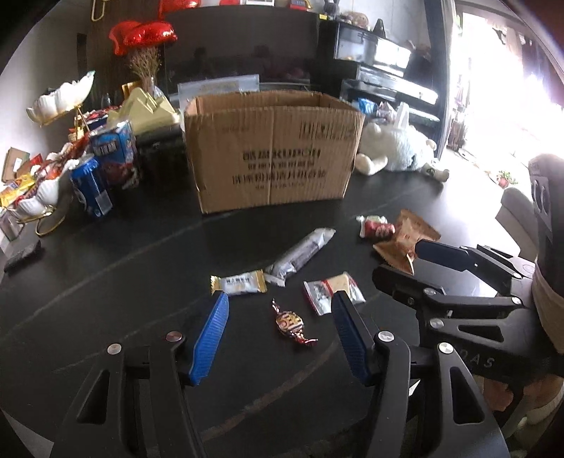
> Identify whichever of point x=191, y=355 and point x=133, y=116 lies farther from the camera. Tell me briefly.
point x=133, y=116
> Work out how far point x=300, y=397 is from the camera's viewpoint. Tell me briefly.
Roughly 15.0 cm from the viewpoint.
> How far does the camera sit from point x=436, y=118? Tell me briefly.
146.3 cm.
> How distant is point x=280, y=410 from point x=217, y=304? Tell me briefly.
approx 12.4 cm
